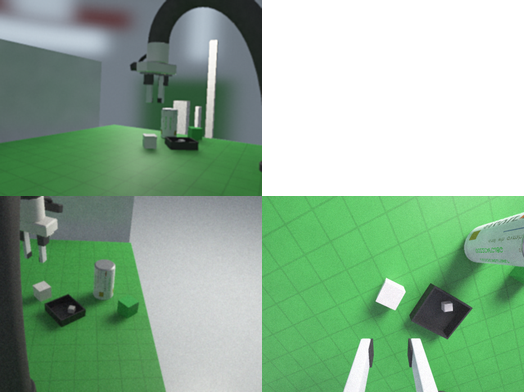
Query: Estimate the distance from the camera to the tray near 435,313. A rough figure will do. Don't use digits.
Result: Eleven inches.
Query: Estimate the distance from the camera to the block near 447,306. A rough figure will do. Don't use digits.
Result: Ten inches.
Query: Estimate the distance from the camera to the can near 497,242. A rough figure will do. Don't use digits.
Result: Seven inches.
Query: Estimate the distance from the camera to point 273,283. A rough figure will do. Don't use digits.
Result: Ten inches.
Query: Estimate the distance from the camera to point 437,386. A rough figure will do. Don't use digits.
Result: Fourteen inches.
